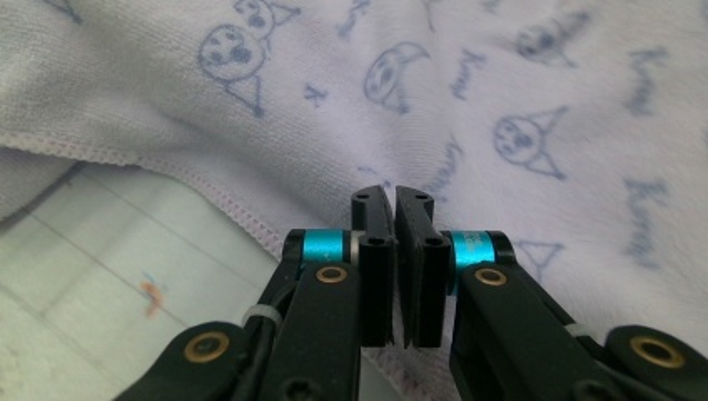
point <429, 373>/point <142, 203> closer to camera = point <429, 373>
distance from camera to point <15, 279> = 111 millimetres
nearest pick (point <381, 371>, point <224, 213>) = point <381, 371>
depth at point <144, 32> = 126 millimetres
